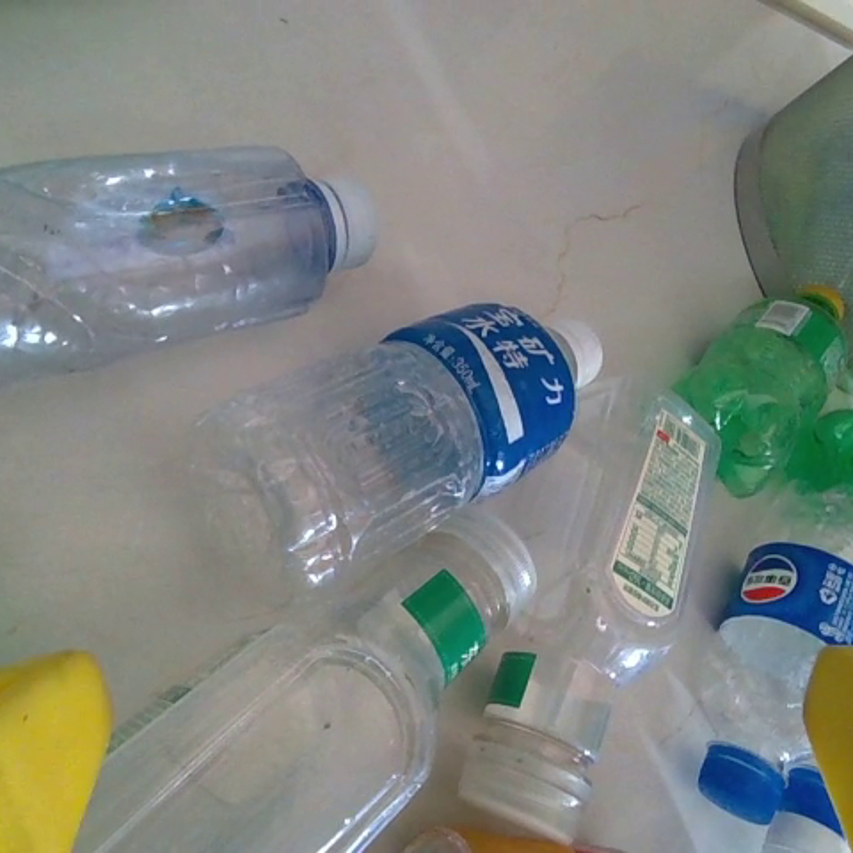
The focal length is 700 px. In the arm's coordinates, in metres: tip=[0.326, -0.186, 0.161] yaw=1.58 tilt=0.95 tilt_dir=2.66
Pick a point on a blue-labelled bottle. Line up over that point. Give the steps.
Blue-labelled bottle: at (333, 462)
Going straight down, the gripper lands at: (244, 685)
Error right in the image ~ 0.013 m
Error up in the image ~ 0.054 m
Image right, in the arm's axes = (cos(yaw), sin(yaw)) = (cos(1.58), sin(1.58)) = (-0.009, 1.000)
Image up, in the arm's axes = (-sin(yaw), cos(yaw)) = (-1.000, -0.009)
Move = error right * image right + error up * image up = 0.013 * (-0.009, 1.000) + 0.054 * (-1.000, -0.009) = (-0.054, 0.013) m
New position = tip + move = (0.326, -0.186) + (-0.054, 0.013) = (0.272, -0.173) m
Length of the move = sqrt((-0.054)**2 + 0.013**2) = 0.056 m
Lined up already (within 0.02 m)? 0.056 >= 0.02, so no
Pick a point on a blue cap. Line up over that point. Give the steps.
Blue cap: at (740, 781)
Going straight down, the gripper lands at: (244, 685)
Error right in the image ~ 0.207 m
Error up in the image ~ -0.039 m
Image right, in the arm's axes = (cos(yaw), sin(yaw)) = (cos(1.58), sin(1.58)) = (-0.009, 1.000)
Image up, in the arm's axes = (-sin(yaw), cos(yaw)) = (-1.000, -0.009)
Move = error right * image right + error up * image up = 0.207 * (-0.009, 1.000) + (-0.039) * (-1.000, -0.009) = (0.037, 0.207) m
New position = tip + move = (0.326, -0.186) + (0.037, 0.207) = (0.363, 0.021) m
Length of the move = sqrt(0.037**2 + 0.207**2) = 0.210 m
Lined up already (within 0.02 m)? 0.210 >= 0.02, so no
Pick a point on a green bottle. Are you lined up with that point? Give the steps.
Green bottle: at (765, 377)
Going straight down, the gripper lands at: (244, 685)
Error right in the image ~ 0.222 m
Error up in the image ~ 0.127 m
Image right, in the arm's axes = (cos(yaw), sin(yaw)) = (cos(1.58), sin(1.58)) = (-0.009, 1.000)
Image up, in the arm's axes = (-sin(yaw), cos(yaw)) = (-1.000, -0.009)
Move = error right * image right + error up * image up = 0.222 * (-0.009, 1.000) + 0.127 * (-1.000, -0.009) = (-0.129, 0.221) m
New position = tip + move = (0.326, -0.186) + (-0.129, 0.221) = (0.197, 0.035) m
Length of the move = sqrt((-0.129)**2 + 0.221**2) = 0.256 m
Lined up (within 0.02 m)? 0.256 >= 0.02, so no
